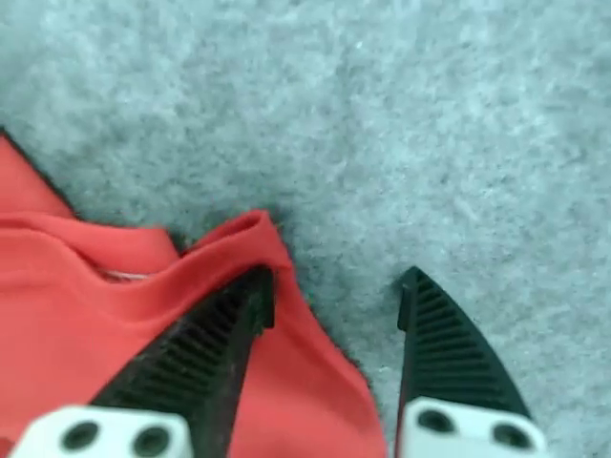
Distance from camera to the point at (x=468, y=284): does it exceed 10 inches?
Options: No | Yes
No

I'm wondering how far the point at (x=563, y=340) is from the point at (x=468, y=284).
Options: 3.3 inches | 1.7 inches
1.7 inches

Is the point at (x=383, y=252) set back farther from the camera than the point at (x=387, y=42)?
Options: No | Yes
Yes

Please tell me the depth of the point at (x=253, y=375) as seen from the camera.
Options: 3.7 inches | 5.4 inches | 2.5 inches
5.4 inches

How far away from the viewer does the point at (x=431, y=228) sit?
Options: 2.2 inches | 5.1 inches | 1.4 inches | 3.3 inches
5.1 inches

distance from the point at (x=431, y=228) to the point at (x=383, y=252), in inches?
0.6 inches

